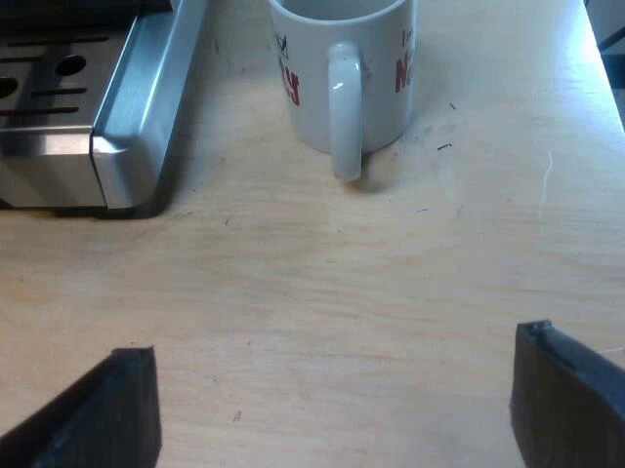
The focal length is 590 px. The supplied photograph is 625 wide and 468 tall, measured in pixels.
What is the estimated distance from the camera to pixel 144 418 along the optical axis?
0.331ft

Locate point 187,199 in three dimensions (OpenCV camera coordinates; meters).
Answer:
(-0.081, -0.027, 0.362)

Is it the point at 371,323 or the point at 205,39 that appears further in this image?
the point at 205,39

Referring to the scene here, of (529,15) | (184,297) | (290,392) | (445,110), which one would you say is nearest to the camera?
(290,392)

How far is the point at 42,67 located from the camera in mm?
357

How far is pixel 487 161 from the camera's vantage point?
0.36 metres

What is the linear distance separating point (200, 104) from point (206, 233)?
112 mm

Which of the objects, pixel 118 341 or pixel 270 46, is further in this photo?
pixel 270 46

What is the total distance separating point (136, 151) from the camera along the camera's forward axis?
32.4cm

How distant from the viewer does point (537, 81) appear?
393mm

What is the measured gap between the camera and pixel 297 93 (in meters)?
0.34

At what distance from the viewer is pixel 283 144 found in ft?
1.25

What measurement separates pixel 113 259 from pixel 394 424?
0.595 feet

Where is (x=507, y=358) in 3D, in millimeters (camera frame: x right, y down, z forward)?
(89, 54, 285)

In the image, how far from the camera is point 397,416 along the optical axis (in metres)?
0.27

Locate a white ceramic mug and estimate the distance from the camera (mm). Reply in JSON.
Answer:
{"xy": [342, 73], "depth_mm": 296}

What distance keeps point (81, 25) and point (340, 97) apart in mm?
194

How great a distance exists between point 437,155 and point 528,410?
0.28m
